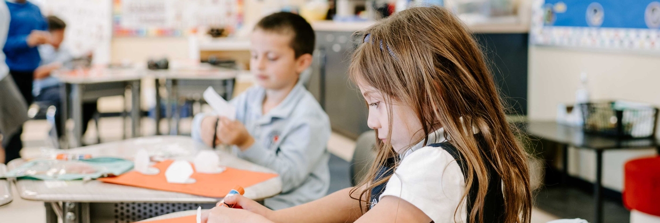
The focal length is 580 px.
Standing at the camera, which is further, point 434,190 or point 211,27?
point 211,27

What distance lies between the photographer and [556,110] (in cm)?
347

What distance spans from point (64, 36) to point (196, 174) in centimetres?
535

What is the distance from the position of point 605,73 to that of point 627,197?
1043 mm

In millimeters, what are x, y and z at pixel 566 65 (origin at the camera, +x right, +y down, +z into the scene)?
(1387, -269, 3371)

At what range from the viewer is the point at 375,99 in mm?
875

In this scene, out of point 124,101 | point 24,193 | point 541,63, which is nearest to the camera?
point 24,193

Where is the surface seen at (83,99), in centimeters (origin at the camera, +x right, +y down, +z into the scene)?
(-169, -8, 394)

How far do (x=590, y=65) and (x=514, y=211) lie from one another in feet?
8.49

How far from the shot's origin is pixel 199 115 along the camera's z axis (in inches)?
73.9

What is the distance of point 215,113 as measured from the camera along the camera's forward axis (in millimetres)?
1814

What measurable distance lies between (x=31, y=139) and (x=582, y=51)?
171 inches

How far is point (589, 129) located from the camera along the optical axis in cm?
274

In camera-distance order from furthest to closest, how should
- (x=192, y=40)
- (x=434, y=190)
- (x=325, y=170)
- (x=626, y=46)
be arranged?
(x=192, y=40), (x=626, y=46), (x=325, y=170), (x=434, y=190)

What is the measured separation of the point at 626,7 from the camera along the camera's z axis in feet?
9.48

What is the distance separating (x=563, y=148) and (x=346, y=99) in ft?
6.36

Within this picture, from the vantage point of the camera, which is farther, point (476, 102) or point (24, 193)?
point (24, 193)

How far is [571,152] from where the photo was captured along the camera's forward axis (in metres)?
3.39

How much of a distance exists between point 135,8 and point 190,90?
2809mm

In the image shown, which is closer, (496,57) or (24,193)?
(24,193)

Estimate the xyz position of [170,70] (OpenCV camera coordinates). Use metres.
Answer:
(-1.21, -0.31, 4.38)

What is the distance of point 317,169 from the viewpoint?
1704mm

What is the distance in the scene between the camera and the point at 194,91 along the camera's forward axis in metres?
4.17
